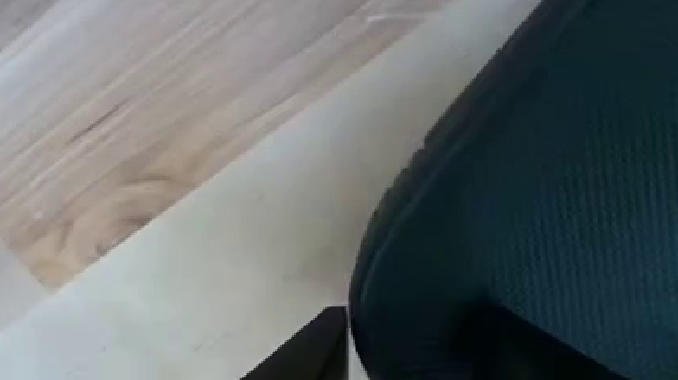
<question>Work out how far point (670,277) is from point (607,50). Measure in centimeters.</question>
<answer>The distance is about 4.2 centimeters.</answer>
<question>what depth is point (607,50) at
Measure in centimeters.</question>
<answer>About 8.6 centimeters from the camera.</answer>
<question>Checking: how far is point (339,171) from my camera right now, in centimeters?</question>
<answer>Roughly 10.7 centimeters from the viewpoint.</answer>
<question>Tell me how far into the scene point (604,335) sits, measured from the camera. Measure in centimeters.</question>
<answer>I'd say 10.1 centimeters.</answer>
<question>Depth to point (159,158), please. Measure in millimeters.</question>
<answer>Looks like 110 millimeters.</answer>
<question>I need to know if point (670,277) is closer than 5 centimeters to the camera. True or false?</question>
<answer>False</answer>
